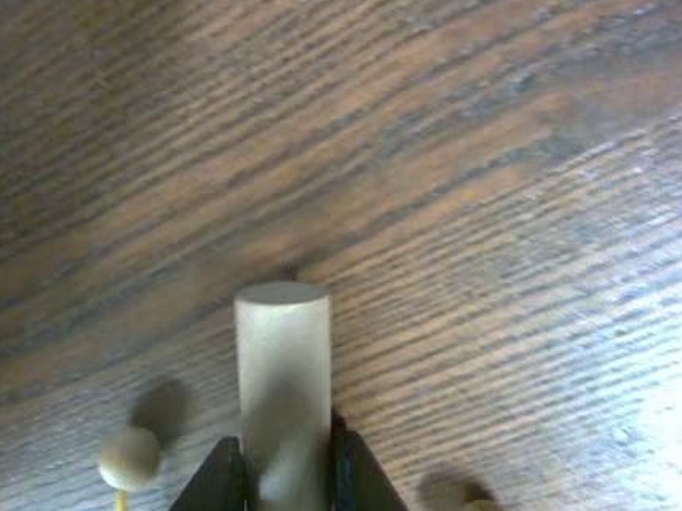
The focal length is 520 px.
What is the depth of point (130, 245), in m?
0.102
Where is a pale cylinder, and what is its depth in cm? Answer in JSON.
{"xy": [281, 308], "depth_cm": 8.3}
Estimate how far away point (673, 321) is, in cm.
8.3
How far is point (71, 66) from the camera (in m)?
0.099
